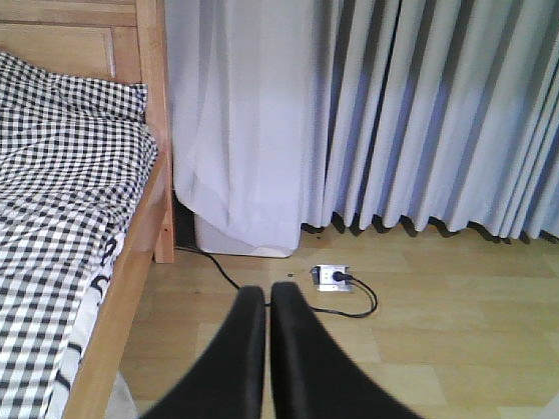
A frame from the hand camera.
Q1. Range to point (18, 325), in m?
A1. 0.61

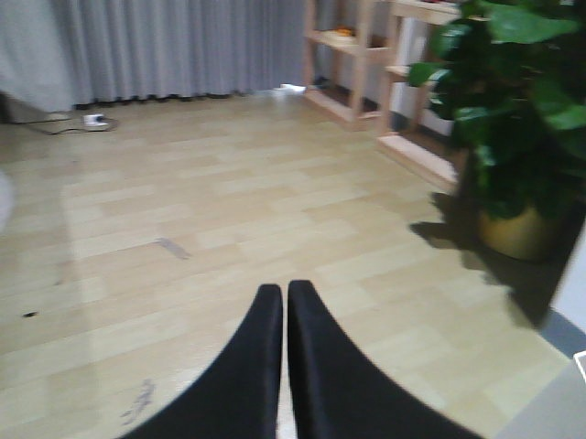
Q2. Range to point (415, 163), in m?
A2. 2.36

